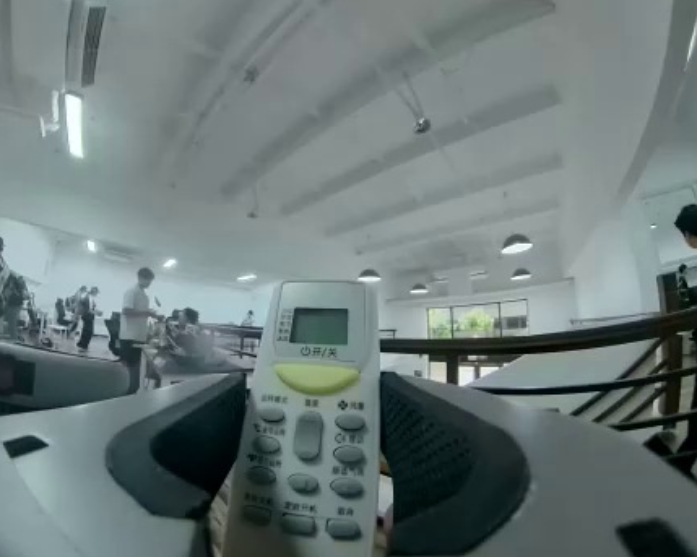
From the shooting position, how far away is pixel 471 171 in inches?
161.93

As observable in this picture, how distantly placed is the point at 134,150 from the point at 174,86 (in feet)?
5.33

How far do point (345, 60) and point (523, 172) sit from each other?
3.71 m

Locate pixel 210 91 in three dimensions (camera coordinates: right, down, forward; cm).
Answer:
(-145.4, -204.2, 197.4)

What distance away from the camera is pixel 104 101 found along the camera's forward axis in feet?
5.76

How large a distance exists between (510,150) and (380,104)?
2.40 m

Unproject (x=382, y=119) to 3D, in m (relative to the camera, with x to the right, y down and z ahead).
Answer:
(0.524, -2.157, 2.993)

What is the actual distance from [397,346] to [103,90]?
420.4cm

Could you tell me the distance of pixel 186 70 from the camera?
177.7 cm

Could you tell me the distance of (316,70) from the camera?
2.14 metres

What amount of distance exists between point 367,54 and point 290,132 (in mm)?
1526

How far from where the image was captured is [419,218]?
575.9 cm

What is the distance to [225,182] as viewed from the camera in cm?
410.1

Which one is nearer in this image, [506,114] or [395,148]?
[506,114]

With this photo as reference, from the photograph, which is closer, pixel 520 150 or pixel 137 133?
pixel 137 133

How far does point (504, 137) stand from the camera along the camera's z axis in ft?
10.49

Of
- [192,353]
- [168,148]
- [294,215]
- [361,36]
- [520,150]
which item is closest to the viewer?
[192,353]

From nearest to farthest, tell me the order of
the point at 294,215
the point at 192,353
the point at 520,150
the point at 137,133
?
1. the point at 192,353
2. the point at 137,133
3. the point at 520,150
4. the point at 294,215

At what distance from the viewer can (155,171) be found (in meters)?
3.33

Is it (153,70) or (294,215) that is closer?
(153,70)

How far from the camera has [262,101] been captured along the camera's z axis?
96.82 inches

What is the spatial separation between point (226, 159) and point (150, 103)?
1.52 metres

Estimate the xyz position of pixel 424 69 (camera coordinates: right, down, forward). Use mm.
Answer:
(866, -2117, 2019)
